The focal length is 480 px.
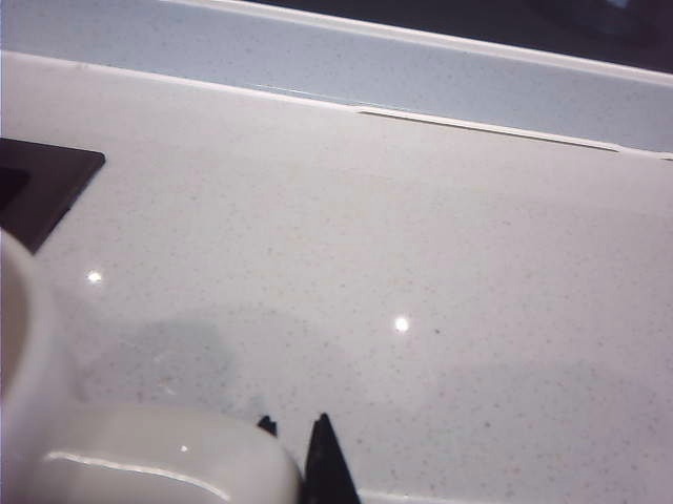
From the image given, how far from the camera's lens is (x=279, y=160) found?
0.918 feet

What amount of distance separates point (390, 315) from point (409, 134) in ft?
0.546

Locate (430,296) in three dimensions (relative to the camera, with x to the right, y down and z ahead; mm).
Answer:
(40, 21, 215)

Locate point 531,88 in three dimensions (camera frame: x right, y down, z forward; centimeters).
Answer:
(12.9, -11.1, 32.9)

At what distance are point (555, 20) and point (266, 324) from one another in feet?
0.949

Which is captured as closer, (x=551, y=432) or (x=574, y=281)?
(x=551, y=432)

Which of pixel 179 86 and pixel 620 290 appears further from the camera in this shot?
pixel 179 86

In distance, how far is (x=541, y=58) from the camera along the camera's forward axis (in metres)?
0.323

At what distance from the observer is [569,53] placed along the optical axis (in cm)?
34.0

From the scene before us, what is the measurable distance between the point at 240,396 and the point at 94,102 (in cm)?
22.6

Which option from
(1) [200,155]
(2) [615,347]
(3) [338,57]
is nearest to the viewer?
(2) [615,347]

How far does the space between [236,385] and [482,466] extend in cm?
8.7

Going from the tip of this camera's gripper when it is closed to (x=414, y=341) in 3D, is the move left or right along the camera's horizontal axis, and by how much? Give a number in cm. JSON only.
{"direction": "right", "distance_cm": 3.8}

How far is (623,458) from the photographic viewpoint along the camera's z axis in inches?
6.66

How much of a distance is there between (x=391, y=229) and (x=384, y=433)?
112 millimetres

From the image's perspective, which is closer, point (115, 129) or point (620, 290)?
point (620, 290)

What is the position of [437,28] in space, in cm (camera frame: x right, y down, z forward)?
(6.6, -15.3, 33.1)

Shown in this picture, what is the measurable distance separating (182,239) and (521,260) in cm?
16.6

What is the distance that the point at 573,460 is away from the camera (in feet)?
0.544

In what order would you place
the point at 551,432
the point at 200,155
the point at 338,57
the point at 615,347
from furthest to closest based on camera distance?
1. the point at 338,57
2. the point at 200,155
3. the point at 615,347
4. the point at 551,432

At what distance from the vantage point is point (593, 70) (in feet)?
1.064

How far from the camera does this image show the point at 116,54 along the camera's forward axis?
0.319 meters

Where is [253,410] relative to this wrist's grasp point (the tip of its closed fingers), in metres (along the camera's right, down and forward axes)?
(-0.021, 0.017, 0.067)

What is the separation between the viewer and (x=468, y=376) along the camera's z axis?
0.609ft

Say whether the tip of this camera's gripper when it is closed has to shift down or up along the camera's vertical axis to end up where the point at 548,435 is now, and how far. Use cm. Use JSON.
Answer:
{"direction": "down", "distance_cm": 2.9}

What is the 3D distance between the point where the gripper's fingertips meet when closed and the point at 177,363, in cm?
9.1

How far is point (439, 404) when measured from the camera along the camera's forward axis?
17.4 centimetres
